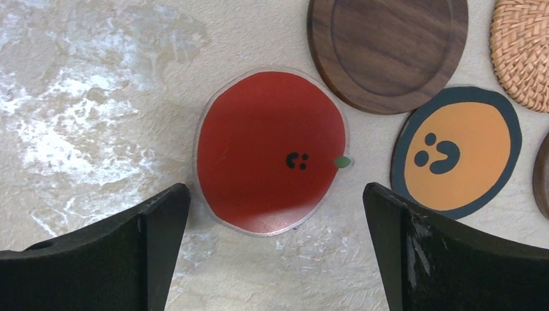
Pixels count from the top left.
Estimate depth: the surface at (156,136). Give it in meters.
It's 0.147 m away.
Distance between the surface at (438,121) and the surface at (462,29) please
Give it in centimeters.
Approximately 5.1 cm.
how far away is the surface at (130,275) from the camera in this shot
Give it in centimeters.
9.2 cm or so.
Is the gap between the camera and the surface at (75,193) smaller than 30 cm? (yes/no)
Yes.
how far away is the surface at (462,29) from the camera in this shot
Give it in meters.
Maybe 0.162 m.
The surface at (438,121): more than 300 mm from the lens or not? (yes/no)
No.
